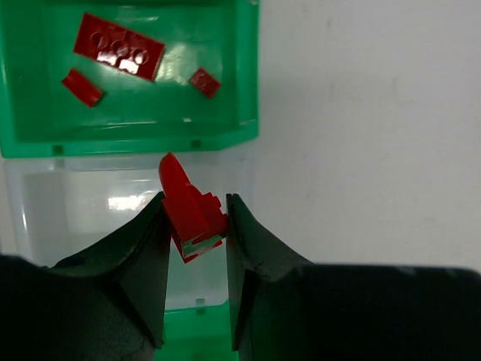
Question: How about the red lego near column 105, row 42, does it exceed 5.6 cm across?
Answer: No.

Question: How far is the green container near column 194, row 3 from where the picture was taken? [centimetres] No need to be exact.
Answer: 27 cm.

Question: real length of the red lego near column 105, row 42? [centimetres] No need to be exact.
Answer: 6 cm.

